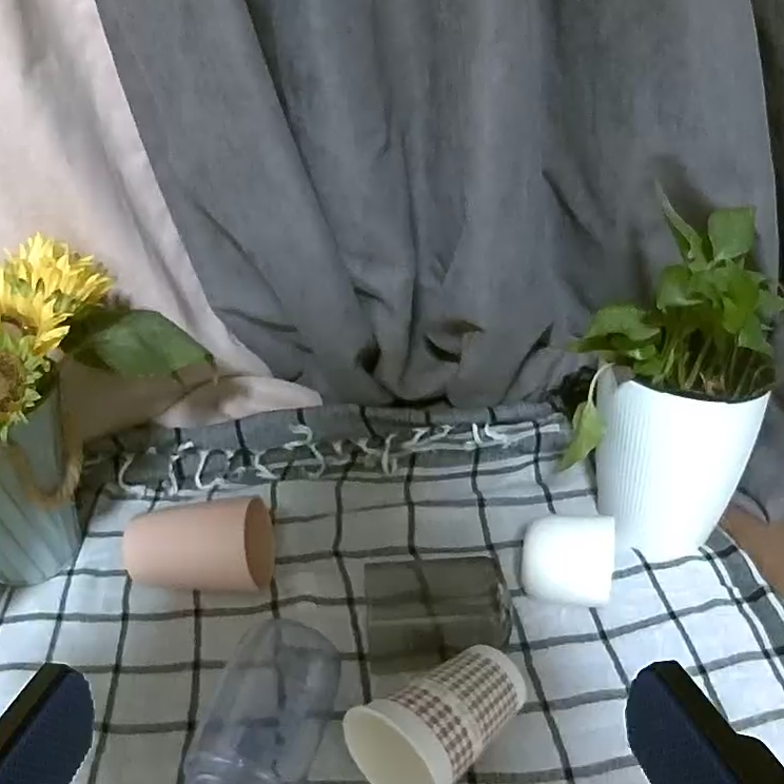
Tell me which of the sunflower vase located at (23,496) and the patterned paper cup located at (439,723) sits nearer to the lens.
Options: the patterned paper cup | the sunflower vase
the patterned paper cup
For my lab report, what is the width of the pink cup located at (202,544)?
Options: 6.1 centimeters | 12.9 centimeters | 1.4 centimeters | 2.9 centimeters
6.1 centimeters
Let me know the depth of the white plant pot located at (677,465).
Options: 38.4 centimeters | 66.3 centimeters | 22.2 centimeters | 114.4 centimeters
38.4 centimeters
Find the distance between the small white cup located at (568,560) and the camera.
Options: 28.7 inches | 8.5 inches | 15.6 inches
15.6 inches
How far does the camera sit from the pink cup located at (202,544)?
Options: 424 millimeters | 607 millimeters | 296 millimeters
424 millimeters
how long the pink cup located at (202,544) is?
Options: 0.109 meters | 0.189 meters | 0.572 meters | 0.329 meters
0.109 meters
